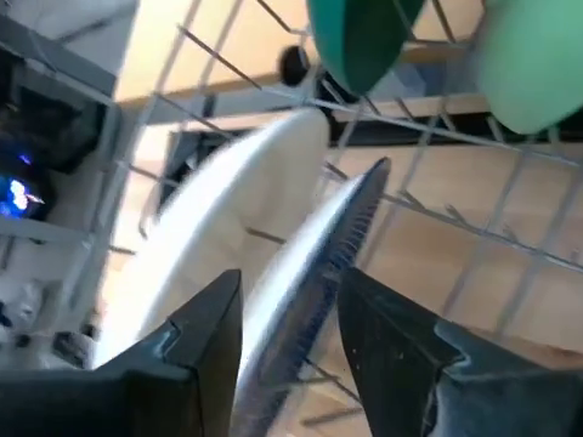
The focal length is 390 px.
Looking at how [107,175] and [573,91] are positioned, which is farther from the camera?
[107,175]

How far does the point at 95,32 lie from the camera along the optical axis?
7.545 feet

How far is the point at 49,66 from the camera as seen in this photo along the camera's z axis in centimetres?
159.5

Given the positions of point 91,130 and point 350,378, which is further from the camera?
point 91,130

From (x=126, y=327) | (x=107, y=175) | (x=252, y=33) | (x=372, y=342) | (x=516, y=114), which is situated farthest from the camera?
(x=107, y=175)

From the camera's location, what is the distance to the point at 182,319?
0.069m

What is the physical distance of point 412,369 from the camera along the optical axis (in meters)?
0.070

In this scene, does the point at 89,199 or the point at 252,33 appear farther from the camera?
the point at 89,199

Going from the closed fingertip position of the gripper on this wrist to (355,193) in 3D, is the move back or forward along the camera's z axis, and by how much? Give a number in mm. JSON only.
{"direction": "forward", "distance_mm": 36}

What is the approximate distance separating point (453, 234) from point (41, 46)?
1833mm

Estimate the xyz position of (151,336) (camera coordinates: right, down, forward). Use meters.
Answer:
(-0.023, 0.020, 0.063)

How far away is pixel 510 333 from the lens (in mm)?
285

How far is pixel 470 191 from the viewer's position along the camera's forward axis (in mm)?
319

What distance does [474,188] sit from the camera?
0.318m

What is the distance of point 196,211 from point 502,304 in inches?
9.83

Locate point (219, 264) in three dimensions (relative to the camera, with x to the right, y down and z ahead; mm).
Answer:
(-25, 16, 134)

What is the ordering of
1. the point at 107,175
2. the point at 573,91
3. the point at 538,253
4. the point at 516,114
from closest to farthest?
the point at 573,91, the point at 516,114, the point at 538,253, the point at 107,175

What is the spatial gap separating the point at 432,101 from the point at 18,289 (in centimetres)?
249.5

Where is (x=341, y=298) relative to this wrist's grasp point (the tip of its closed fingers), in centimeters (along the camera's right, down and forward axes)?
(1.2, 0.3, -0.4)

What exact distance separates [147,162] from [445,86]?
0.419m

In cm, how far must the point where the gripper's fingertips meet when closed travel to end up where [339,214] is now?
3.8

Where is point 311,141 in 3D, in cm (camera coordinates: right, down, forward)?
(0.9, -3.4, 17.7)

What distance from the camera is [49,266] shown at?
1977 mm

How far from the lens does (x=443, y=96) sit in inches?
13.08

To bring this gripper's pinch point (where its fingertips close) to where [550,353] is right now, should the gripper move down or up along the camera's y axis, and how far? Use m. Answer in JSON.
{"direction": "down", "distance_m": 0.070}

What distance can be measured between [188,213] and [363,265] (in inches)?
9.64

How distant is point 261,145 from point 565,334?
0.246 m
